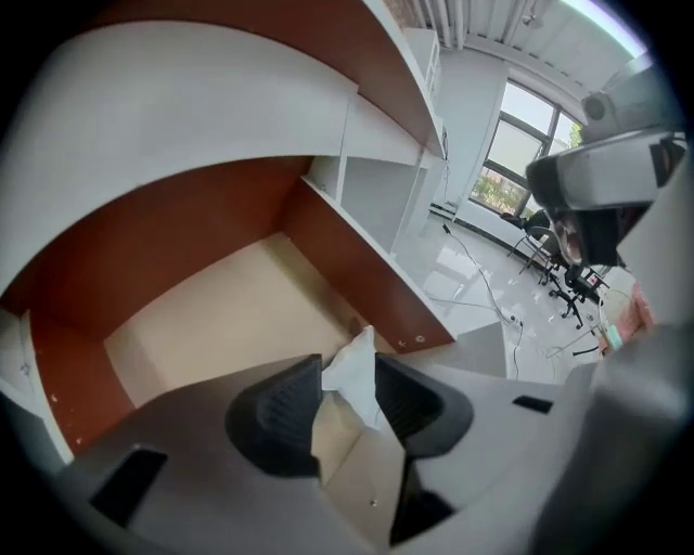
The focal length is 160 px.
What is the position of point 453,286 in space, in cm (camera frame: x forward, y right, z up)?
(119.7, 87.0, -8.1)

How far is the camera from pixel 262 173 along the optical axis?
0.13 meters

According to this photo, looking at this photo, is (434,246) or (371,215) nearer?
(371,215)

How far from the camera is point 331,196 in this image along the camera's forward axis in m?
0.17

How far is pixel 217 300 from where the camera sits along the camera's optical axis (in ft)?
0.47

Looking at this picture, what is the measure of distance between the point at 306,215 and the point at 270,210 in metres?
0.04

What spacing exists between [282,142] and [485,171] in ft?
11.01

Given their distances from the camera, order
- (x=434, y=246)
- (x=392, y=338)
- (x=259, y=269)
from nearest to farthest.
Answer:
1. (x=259, y=269)
2. (x=392, y=338)
3. (x=434, y=246)

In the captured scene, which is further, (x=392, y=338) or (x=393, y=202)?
(x=393, y=202)

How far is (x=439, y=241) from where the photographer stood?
1697 mm

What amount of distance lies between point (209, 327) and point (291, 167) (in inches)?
7.19

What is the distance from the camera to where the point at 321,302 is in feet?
0.68

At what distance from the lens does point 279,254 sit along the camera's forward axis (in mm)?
208

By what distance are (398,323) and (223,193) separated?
23.2 cm

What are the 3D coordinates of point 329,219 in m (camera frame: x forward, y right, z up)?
(0.176, -0.020, 0.064)

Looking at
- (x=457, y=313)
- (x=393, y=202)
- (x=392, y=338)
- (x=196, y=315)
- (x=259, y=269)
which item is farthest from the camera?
(x=457, y=313)

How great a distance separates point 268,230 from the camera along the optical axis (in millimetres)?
203

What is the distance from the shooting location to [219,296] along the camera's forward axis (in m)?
0.15

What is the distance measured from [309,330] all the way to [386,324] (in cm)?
10.0

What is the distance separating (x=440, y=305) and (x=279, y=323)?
1148 millimetres

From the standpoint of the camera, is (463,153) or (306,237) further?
(463,153)

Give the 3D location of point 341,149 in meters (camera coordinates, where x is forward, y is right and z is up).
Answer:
(0.141, -0.006, 0.130)

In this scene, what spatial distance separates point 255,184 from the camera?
0.13 meters
